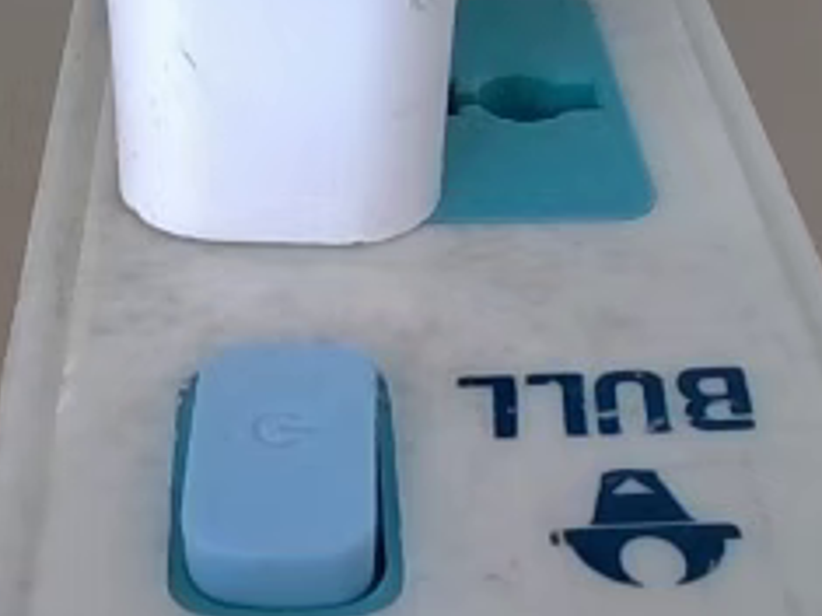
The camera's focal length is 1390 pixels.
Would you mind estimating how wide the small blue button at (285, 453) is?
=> 1.0 centimetres.
